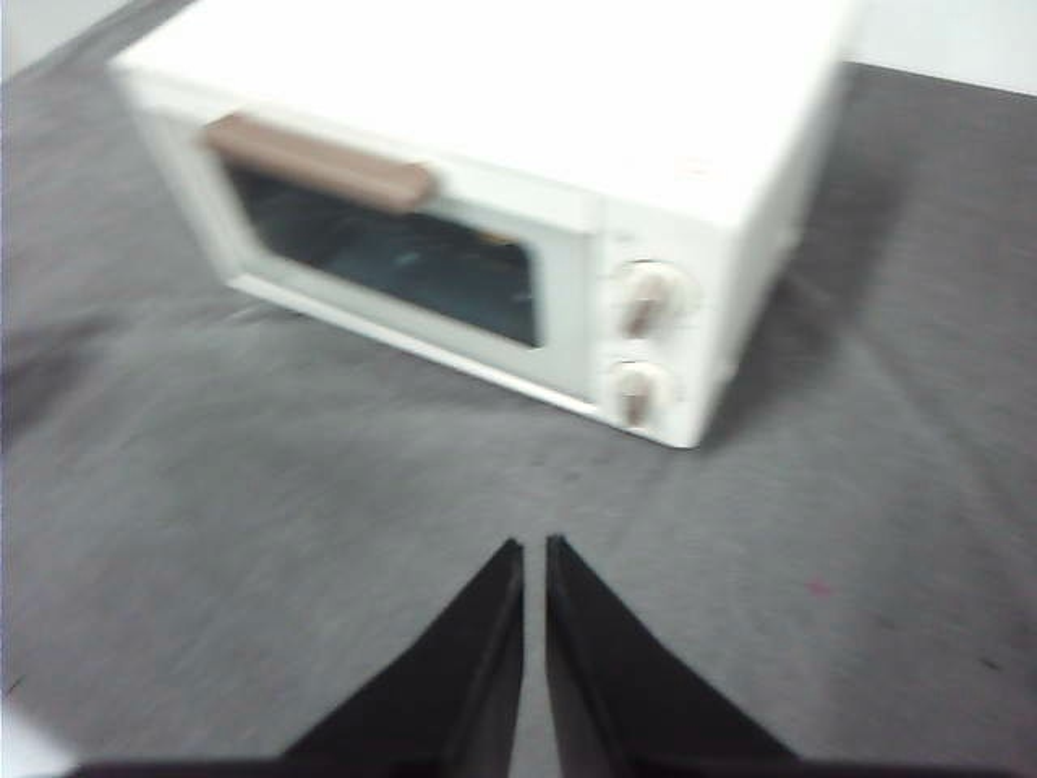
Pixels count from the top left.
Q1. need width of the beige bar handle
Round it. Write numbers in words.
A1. two centimetres

